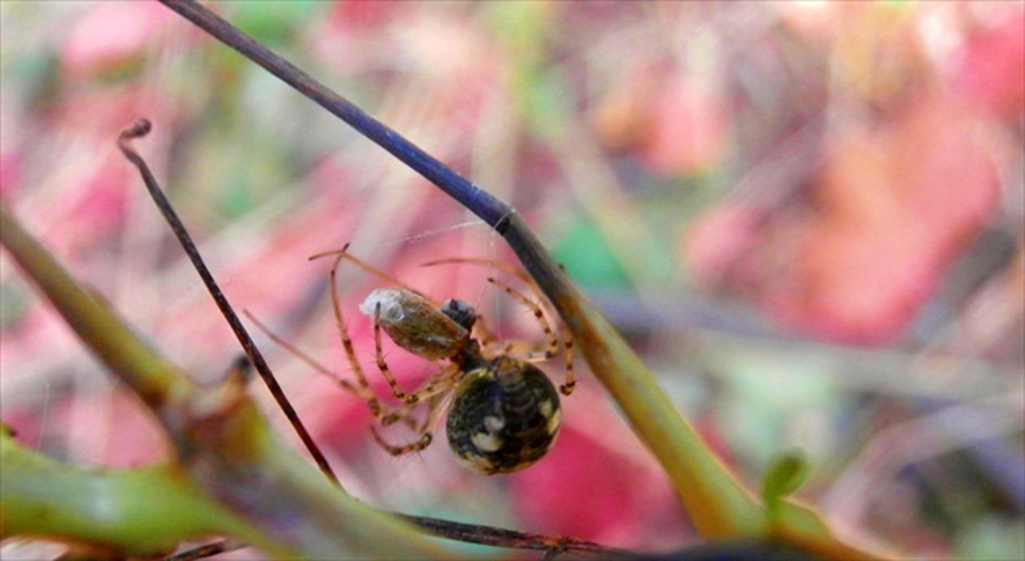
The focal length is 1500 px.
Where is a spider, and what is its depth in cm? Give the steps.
Pixel: (462, 378)
Endpoints: (313, 257), (553, 436)
Size in pixels = sqrt((553 - 313)^2 + (436 - 257)^2) = 299 px
Actual size ≈ 1.5 cm
Depth = focal length * actual size / size in pixels = 1500 * 1.5 / 299 = 7.5 cm
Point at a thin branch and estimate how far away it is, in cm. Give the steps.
Pixel: (215, 291)
Endpoints: (124, 132), (335, 483)
Size in pixels = sqrt((335 - 124)^2 + (483 - 132)^2) = 410 px
Actual size ≈ 1.5 cm
Depth = focal length * actual size / size in pixels = 1500 * 1.5 / 410 = 5.5 cm
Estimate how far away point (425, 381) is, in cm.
8.2
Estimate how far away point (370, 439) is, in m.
0.097
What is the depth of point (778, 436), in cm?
9.8
